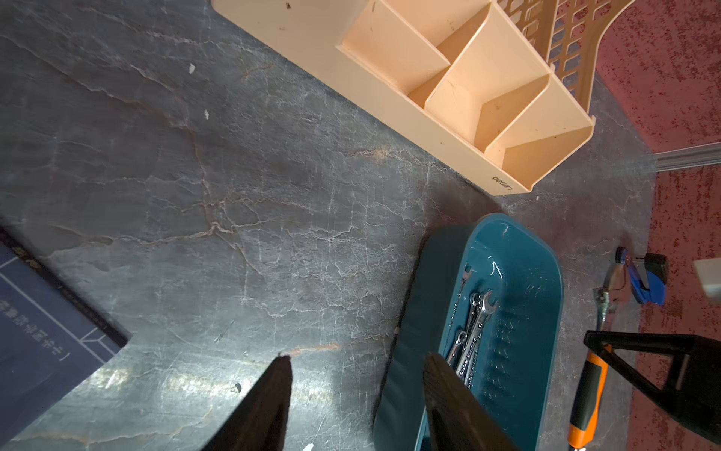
Question: Check whether the small silver open-end wrench at (486, 309) sits less than 10 centimetres away from the jaw tips.
Answer: No

Question: What move in the gripper's own frame would carry the fingertips to the beige slotted file organizer at (436, 64)? Report lengths in centimetres. Just the number. Positive means right and up and forward.
Answer: [6.1, 10.2, 16.2]

